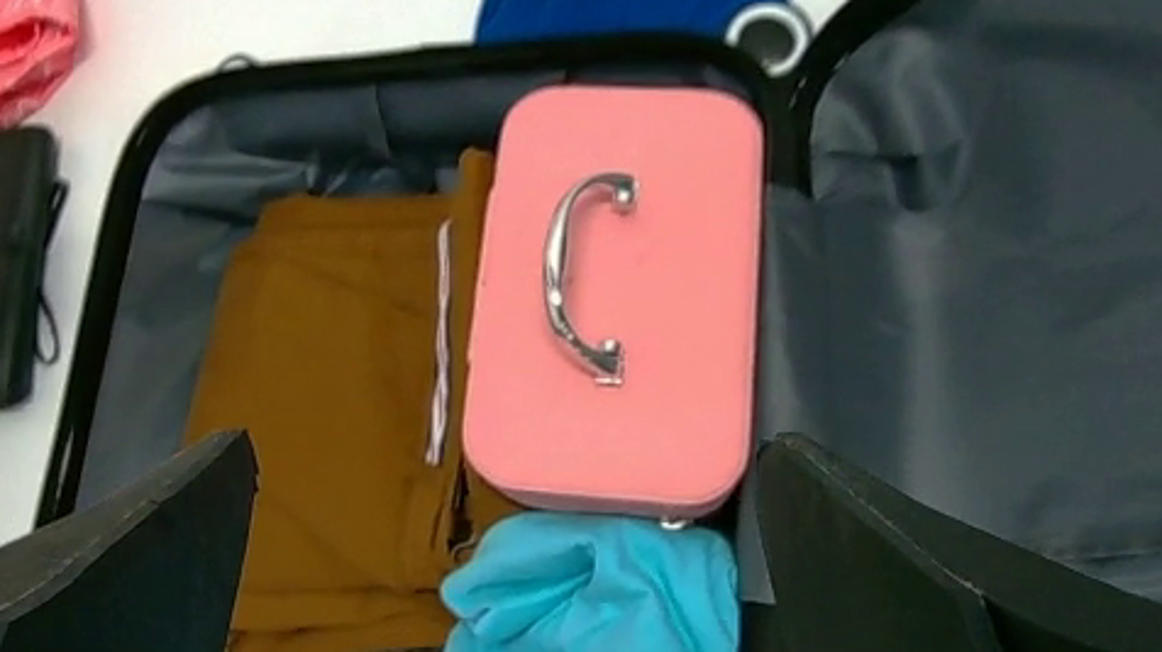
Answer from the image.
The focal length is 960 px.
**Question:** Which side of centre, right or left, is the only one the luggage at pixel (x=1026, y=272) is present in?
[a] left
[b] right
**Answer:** b

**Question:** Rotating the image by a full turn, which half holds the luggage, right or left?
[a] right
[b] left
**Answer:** a

